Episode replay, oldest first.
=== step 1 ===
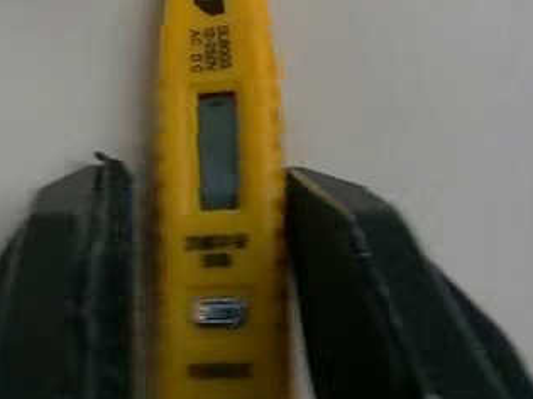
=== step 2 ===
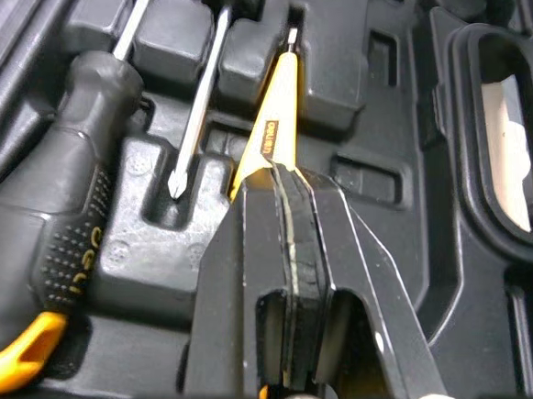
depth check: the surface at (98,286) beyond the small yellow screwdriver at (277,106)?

no

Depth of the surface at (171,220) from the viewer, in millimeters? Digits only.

96

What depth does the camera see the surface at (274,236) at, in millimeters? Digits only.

61

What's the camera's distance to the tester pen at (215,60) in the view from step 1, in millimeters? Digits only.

99

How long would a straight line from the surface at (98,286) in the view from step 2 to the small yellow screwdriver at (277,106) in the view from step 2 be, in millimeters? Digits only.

70

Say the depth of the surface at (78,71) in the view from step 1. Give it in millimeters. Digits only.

98

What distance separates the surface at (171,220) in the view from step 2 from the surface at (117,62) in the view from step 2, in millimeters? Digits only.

45

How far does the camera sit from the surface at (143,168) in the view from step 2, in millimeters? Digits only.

96

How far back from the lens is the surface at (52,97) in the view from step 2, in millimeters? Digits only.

101

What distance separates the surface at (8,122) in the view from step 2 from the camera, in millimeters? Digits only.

90

